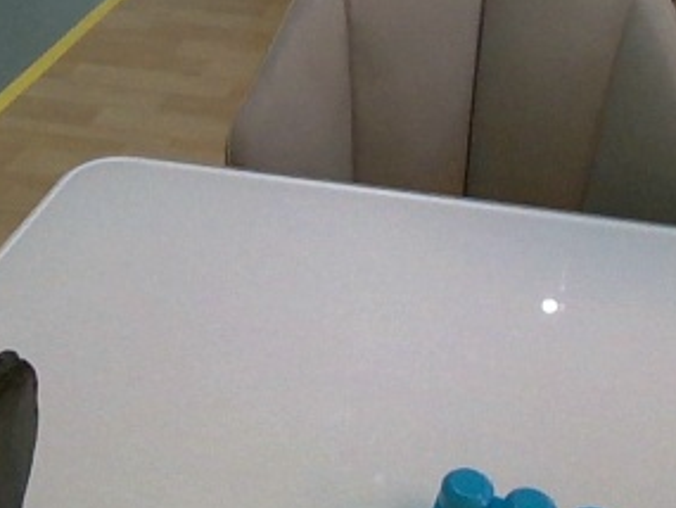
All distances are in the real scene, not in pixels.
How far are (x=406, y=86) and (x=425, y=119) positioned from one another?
3.6cm

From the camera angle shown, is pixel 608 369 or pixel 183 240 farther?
pixel 183 240

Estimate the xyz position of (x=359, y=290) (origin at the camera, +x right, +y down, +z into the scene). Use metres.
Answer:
(0.016, 0.027, 0.714)

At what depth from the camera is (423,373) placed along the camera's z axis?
2.081ft

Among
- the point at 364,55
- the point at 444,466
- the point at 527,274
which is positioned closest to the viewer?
the point at 444,466

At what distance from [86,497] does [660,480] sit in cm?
32.8

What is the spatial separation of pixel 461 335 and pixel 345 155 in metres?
0.284

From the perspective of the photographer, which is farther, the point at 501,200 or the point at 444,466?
the point at 501,200

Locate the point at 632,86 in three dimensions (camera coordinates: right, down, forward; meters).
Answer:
(0.257, -0.147, 0.822)

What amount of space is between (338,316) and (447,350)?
83mm

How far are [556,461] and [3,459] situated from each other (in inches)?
20.19

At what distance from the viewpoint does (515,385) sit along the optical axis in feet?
2.059

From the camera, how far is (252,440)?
57.9cm

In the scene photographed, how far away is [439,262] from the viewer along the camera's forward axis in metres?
0.755

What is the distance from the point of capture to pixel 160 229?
0.774m

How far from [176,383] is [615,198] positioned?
1.474 ft

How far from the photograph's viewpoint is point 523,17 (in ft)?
2.724

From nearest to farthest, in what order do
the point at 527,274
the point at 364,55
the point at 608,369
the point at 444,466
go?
the point at 444,466, the point at 608,369, the point at 527,274, the point at 364,55

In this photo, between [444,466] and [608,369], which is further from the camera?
[608,369]

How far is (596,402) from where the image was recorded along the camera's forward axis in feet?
2.014

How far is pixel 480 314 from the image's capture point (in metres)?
0.696

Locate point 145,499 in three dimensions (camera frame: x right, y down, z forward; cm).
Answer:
(-10.7, 13.7, 53.8)

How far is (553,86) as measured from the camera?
2.763 ft
